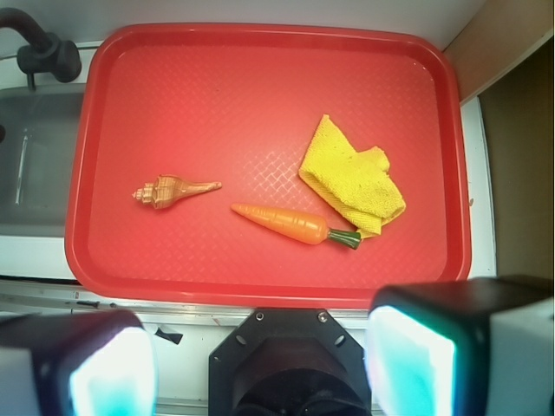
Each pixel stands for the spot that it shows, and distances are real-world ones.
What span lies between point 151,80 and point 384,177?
0.884ft

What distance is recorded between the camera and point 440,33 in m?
0.30

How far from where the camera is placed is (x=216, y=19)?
1.015ft

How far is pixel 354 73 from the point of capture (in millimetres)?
310

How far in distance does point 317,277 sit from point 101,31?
14.55 inches

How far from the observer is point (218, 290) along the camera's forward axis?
27.6cm

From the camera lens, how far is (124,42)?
309 millimetres

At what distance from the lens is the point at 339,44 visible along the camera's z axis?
311mm

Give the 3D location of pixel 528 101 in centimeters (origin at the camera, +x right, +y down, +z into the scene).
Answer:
(25.8, -10.8, 24.9)

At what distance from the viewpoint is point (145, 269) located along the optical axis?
0.939 ft

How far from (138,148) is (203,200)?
91 mm

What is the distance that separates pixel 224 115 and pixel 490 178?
11.84 inches

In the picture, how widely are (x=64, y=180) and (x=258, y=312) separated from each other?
0.25m

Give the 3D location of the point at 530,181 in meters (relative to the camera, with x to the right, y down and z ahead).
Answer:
(0.261, -0.030, 0.256)

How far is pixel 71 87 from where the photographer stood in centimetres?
31.3

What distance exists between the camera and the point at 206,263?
0.939ft

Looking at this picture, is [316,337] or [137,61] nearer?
[316,337]

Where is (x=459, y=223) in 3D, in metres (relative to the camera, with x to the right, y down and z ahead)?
(0.198, 0.011, 0.281)

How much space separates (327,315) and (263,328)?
61 mm
